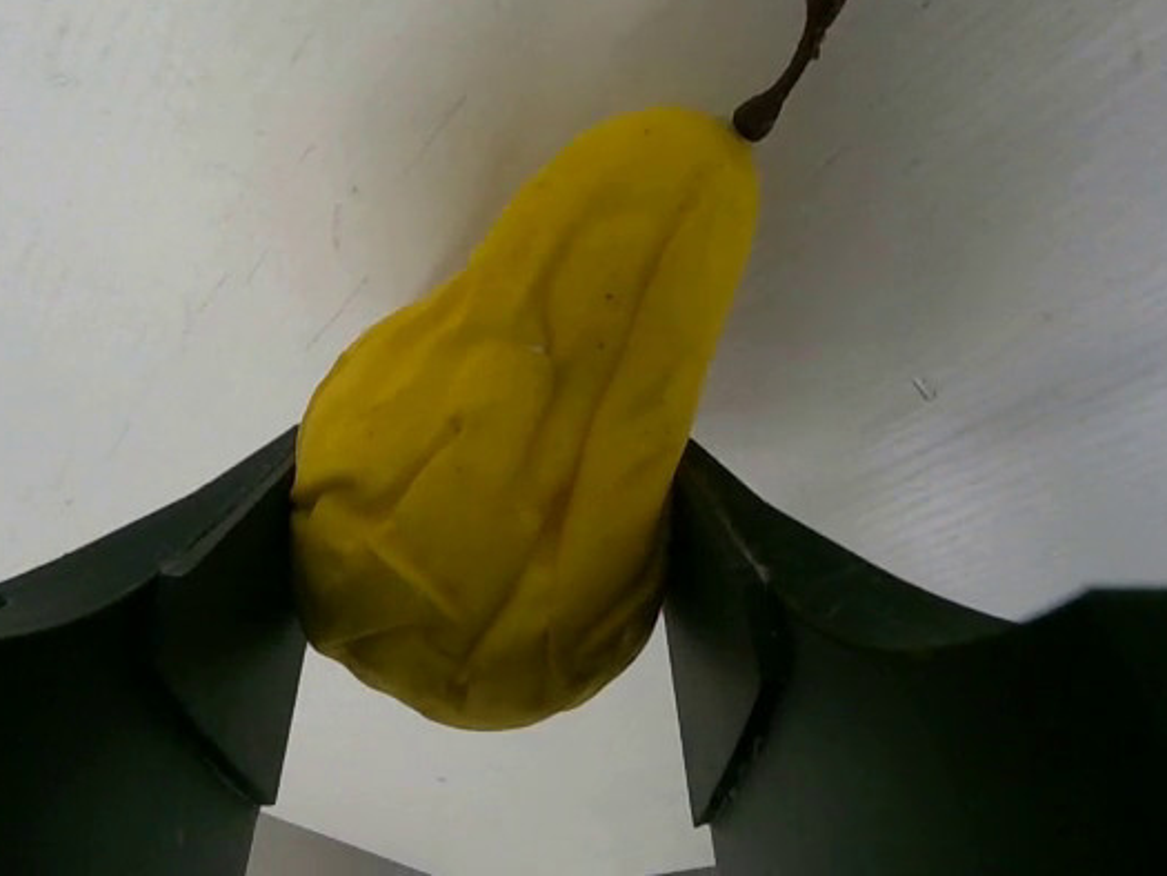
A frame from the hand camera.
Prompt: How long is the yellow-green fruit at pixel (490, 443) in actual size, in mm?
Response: 79 millimeters

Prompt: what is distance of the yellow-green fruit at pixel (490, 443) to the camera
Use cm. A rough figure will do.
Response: 11 centimeters

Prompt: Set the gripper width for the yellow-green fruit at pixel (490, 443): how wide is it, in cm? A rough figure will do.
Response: 5 centimeters

